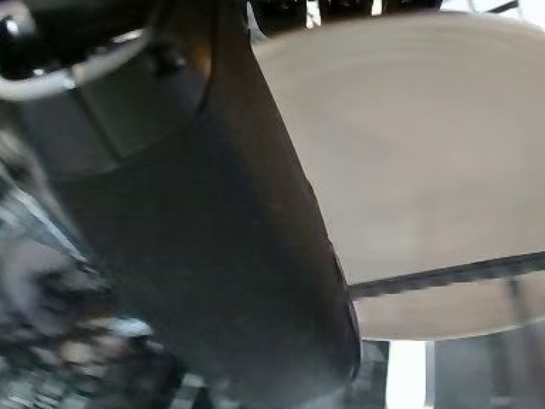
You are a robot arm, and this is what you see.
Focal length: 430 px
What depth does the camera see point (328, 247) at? 0.088 meters.
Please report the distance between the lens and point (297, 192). 0.073 meters.
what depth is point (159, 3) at 0.048 meters.
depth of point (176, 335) 0.082 meters.
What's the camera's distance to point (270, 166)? 0.065 meters.
